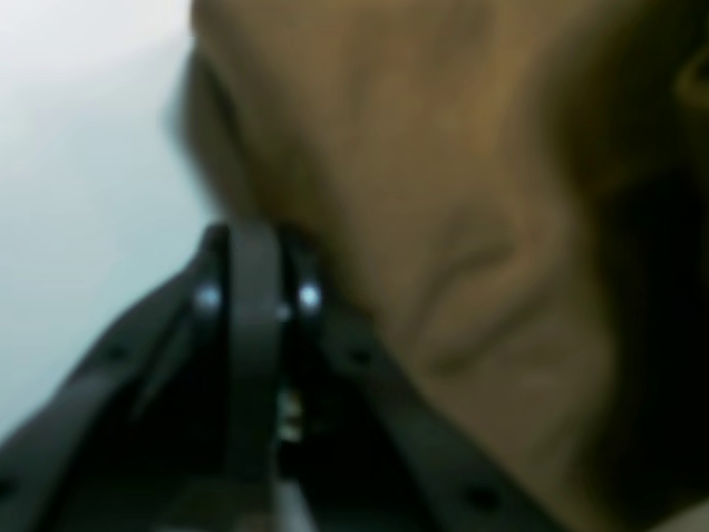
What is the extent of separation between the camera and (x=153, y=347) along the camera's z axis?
0.083m

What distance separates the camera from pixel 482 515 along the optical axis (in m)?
0.063

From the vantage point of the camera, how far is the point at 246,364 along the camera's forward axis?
0.092 m

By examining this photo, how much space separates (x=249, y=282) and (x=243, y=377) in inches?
0.59

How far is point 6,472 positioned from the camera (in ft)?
0.191

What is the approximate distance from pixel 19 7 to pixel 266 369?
72 mm

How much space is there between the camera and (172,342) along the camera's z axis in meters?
0.086

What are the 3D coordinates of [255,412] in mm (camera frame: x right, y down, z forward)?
(-16, 23, 94)

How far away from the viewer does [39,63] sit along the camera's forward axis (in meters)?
0.095

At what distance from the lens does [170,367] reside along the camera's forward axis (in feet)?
0.273

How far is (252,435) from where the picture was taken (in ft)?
0.314

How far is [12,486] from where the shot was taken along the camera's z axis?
57 mm

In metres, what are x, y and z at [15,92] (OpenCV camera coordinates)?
(-0.056, -0.029, 0.093)

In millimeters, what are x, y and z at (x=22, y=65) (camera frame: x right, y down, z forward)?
(-55, -34, 94)
